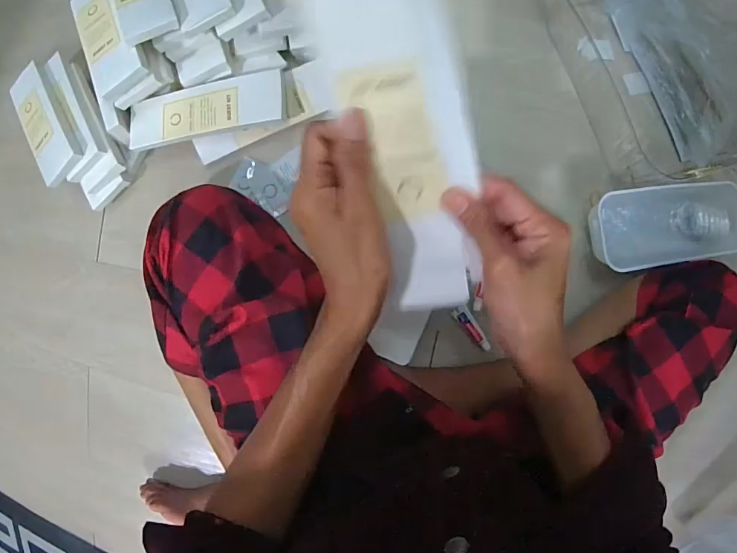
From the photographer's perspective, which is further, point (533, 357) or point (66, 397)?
point (66, 397)

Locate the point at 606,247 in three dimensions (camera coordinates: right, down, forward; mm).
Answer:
(248, -33, 429)

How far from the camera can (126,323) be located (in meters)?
0.546

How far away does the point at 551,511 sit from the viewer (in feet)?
0.880

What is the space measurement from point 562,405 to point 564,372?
2.2 centimetres

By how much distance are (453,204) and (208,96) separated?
346 mm

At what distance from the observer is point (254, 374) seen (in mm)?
398

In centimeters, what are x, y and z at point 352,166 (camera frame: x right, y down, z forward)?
(-0.9, -6.2, 25.1)

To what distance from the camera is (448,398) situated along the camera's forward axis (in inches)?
17.69

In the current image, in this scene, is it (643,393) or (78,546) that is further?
(78,546)

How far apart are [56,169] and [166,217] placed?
19.0cm

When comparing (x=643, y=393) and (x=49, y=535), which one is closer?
(x=643, y=393)

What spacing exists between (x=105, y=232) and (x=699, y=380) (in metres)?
0.732

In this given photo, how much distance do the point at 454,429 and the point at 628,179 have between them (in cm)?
35.8

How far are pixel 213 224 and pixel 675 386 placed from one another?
1.564 feet

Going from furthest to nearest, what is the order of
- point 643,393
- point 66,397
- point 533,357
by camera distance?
point 66,397 → point 643,393 → point 533,357

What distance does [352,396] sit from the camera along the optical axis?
0.424m

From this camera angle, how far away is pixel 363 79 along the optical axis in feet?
0.745

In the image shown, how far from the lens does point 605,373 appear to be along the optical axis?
38.1 cm

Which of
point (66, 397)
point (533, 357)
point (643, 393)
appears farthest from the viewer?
point (66, 397)

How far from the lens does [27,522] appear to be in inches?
22.67

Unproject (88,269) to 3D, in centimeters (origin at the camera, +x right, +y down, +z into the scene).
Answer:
(-38.6, -1.6, 54.6)

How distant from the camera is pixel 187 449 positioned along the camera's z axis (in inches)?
21.57
